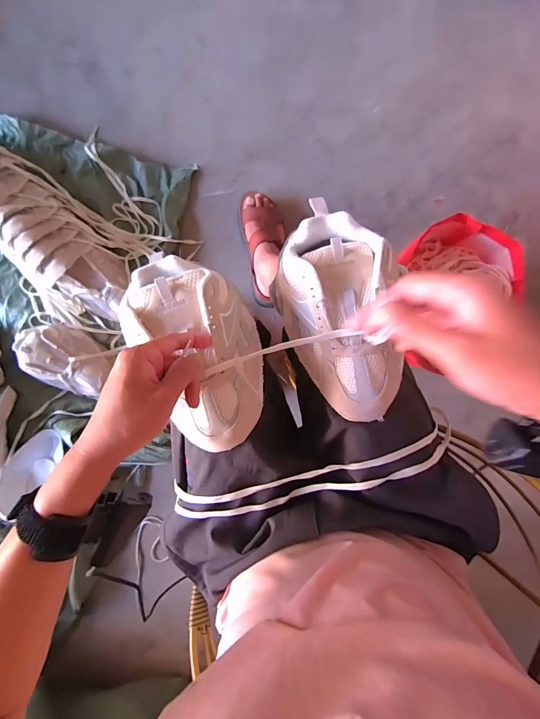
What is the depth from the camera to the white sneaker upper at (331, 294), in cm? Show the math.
Edge pixels: (343, 211), (343, 418)
Actual size across the view ≈ 23.5 cm
Size in the image = 418 - 211 = 207 px
Focal length ≈ 330 px
Depth = focal length * actual size / size in the image = 330 * 23.5 / 207 = 37.5 cm
